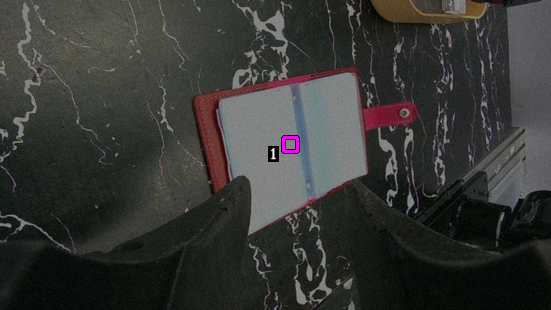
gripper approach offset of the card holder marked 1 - 8.3 centimeters
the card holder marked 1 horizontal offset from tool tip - 0.7 centimeters to the left
